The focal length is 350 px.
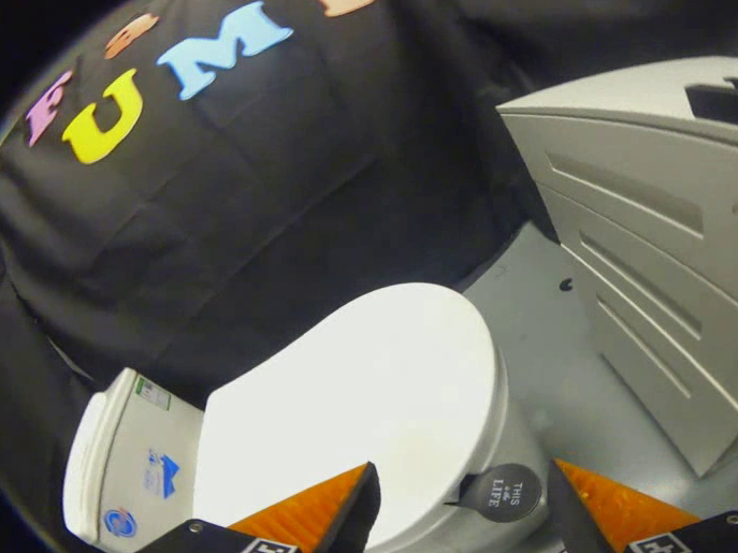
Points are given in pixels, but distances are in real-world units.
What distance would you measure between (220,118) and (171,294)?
0.61 m

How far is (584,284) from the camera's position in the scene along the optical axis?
0.39m

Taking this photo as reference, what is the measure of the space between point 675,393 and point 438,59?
1118mm

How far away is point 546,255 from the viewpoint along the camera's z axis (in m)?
0.81

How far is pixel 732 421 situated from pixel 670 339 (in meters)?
0.11

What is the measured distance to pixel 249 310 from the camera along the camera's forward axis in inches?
42.18

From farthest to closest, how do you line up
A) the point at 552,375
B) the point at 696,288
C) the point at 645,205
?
the point at 552,375, the point at 645,205, the point at 696,288

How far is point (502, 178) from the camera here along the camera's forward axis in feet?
3.49

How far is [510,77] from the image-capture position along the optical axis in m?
0.82

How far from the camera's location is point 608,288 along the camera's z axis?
316mm

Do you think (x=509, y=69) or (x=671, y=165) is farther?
(x=509, y=69)

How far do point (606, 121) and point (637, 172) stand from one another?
4.4 centimetres

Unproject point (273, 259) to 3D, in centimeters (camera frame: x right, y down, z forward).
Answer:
(-28.6, -6.3, 102.4)

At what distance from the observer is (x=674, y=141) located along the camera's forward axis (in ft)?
0.39

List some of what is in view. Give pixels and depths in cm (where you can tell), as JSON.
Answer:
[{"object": "pale drawer cabinet", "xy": [695, 276], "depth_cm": 15.6}, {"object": "closed toilet lid", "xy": [362, 405]}, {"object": "white toilet", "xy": [416, 523]}, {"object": "dark round tag", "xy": [507, 491]}]

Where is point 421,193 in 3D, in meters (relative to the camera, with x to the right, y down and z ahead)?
(0.146, -0.289, 1.036)

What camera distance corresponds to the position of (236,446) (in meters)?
0.35

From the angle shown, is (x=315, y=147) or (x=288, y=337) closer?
(x=315, y=147)
